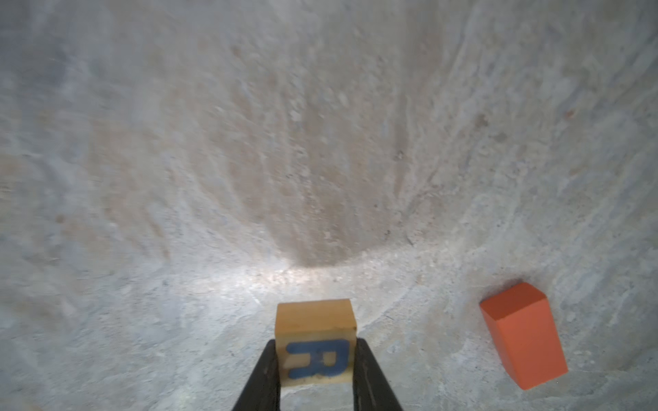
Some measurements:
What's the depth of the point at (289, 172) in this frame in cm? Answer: 11.9 cm
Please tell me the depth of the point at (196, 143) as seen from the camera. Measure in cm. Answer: 11.4 cm
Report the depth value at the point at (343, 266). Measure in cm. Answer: 13.5 cm
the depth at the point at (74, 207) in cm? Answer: 12.2 cm
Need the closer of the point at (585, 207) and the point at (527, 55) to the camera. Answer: the point at (527, 55)
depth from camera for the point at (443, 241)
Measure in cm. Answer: 13.2 cm
